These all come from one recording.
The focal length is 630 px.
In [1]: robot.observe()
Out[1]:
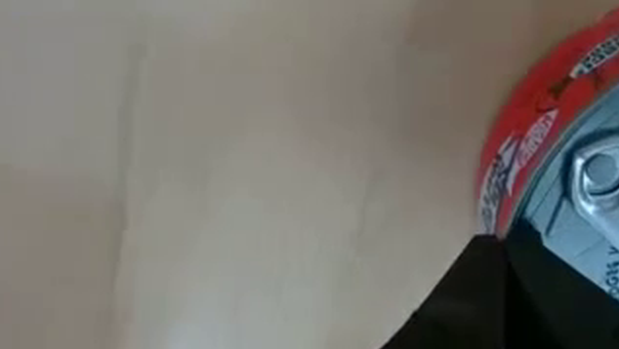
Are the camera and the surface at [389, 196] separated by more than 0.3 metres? no
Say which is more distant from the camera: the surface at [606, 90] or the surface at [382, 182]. the surface at [382, 182]
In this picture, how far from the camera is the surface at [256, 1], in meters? 0.117 metres
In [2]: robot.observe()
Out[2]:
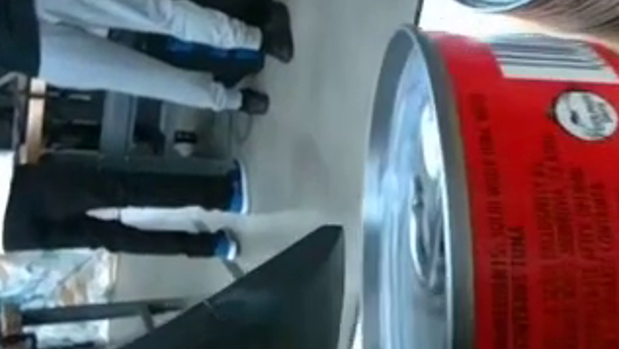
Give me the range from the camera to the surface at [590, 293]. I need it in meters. 0.073 metres
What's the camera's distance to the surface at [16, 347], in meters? 2.983 metres
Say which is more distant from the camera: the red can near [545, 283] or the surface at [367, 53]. the surface at [367, 53]
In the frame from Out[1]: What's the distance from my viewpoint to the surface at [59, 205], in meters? 0.138 metres
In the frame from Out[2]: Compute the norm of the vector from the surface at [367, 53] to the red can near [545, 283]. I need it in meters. 1.986 metres
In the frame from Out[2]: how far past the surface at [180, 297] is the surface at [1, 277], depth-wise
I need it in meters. 0.855 metres
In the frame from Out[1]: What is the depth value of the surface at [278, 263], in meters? 0.143 metres
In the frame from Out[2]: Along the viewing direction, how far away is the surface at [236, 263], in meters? 2.906 metres
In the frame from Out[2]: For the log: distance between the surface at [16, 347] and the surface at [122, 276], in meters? 1.326 metres
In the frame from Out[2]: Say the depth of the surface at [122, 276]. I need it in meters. 4.303 metres
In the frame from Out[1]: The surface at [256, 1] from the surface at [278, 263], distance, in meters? 0.057 metres
